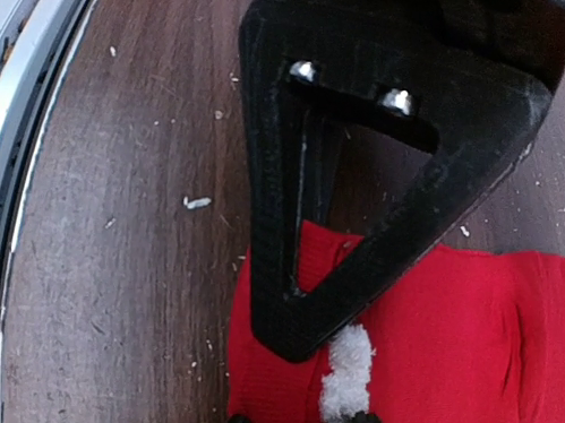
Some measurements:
Say the depth of the spot at pixel (94,15). In centimeters, please.
Answer: 12.3 cm.
Say whether the spot at pixel (75,379) is located less than 3.6 cm from the camera that shot this.
Answer: No.
Going by depth from the camera, is the spot at pixel (112,231) the nearer one relative to the spot at pixel (365,206)?
Answer: Yes.
Please report the distance between the lens and the spot at pixel (19,97). In centimeters, please.
Answer: 10.4 cm.
Give the 3D distance separating the spot at pixel (94,15) and the spot at pixel (365,206). In centimeters, please.
Answer: 12.5 cm.
I need to know: is the spot at pixel (254,346) over 6 cm from the camera?
Answer: Yes.
From where this photo was taken, how far away is the spot at pixel (212,137)? In centimeters, please.
Answer: 12.0 cm.
